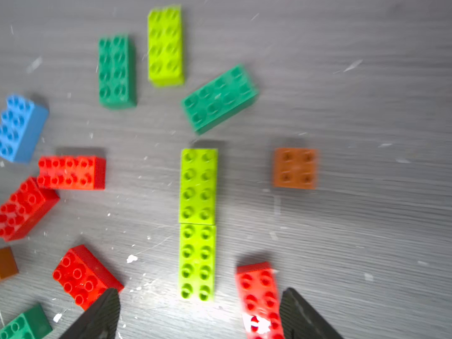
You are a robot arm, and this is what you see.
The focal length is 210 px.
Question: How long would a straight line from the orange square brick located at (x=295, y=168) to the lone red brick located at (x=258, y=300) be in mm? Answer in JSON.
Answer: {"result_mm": 108}

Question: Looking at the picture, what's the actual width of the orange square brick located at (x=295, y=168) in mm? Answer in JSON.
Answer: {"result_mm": 34}

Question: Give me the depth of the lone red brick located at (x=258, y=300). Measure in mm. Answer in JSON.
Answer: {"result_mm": 177}

